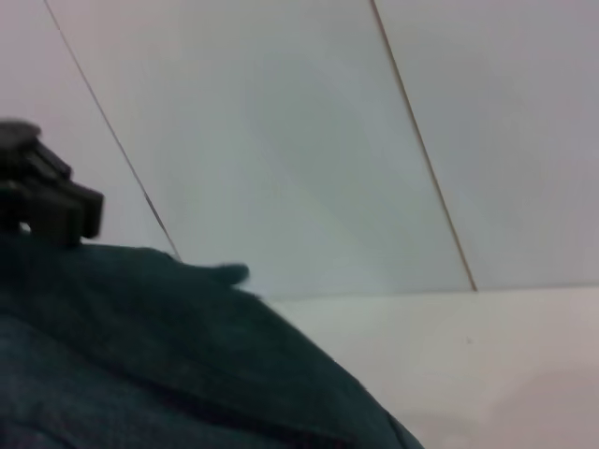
distance camera point (167,108)
I need it in centimetres. Around 54.8 centimetres.
For my depth test, please say which of point (506,17) and point (469,139) is the farther object. Point (469,139).
What depth does the camera see point (271,128) at? I need it in centimetres. That's 48.1 centimetres.
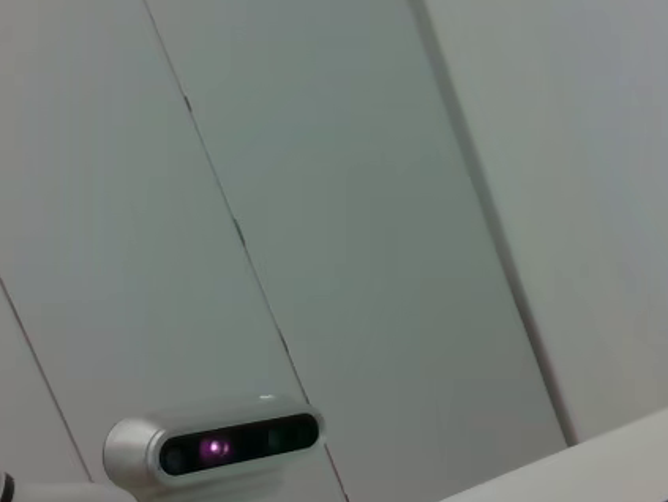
distance camera point (210,381)
I need it in centimetres. Around 145.4 centimetres.
What depth does the camera see point (54,182) at? I need it in centimetres. That's 138.7 centimetres.
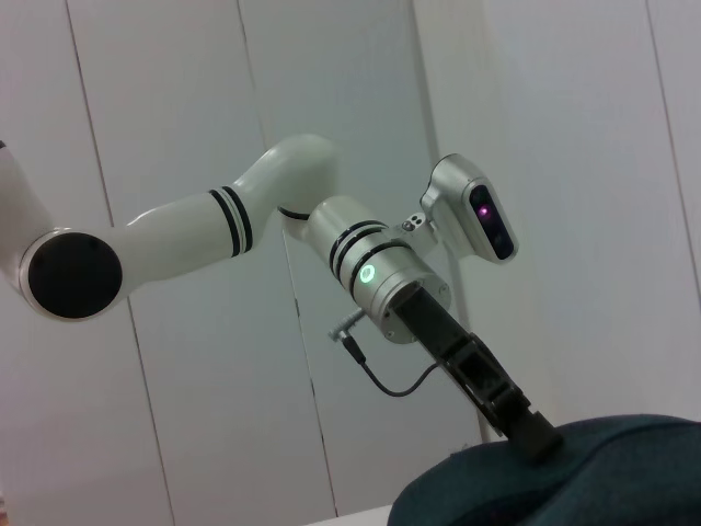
distance camera the pale panelled wall at (165,110)
I need it in centimetres. Around 141.1 centimetres.
What depth does the camera see point (33,406) at? I need it in centimetres. That's 144.1 centimetres.
